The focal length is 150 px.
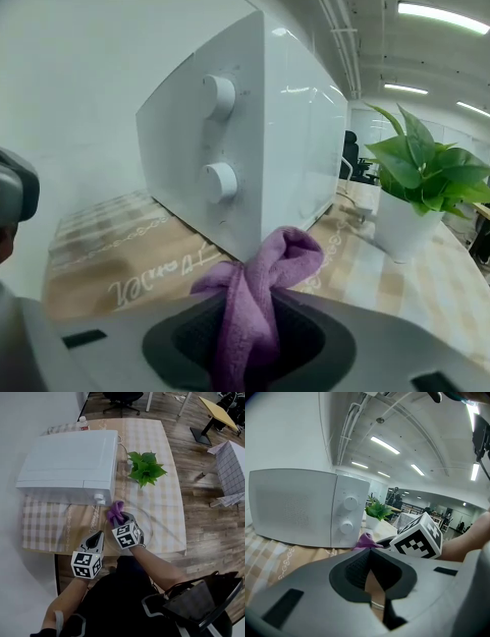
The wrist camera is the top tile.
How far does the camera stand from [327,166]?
23.5 centimetres

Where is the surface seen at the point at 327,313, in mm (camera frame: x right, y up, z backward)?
(40, -55, -56)

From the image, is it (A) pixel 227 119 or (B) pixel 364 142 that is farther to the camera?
(B) pixel 364 142

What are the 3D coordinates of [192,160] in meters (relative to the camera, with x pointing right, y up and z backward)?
(-0.065, 0.046, -0.189)

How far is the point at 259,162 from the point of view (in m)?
0.117

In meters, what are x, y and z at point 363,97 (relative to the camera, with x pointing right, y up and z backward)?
(3.623, 3.214, -3.723)

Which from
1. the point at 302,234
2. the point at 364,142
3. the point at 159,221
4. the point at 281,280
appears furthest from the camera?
the point at 364,142

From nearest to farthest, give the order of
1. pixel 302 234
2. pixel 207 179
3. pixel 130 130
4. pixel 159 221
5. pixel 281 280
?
pixel 281 280
pixel 302 234
pixel 207 179
pixel 159 221
pixel 130 130

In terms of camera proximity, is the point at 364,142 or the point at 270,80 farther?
the point at 364,142

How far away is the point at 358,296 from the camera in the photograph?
12.2 cm

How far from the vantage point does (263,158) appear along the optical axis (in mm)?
115

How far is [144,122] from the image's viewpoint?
1.049 ft

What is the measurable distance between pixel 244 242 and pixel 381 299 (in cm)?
17.0

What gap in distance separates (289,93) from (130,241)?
1.032ft

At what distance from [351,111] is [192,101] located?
5915mm

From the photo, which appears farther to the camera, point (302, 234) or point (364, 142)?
point (364, 142)

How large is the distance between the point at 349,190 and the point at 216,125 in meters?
0.539

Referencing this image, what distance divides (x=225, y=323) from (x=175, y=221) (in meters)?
0.264

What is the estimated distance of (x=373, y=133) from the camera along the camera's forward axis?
3.823 m

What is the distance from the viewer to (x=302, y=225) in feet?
0.710

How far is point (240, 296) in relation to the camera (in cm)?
7.7

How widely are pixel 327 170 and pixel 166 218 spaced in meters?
0.328

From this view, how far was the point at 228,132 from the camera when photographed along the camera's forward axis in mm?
132
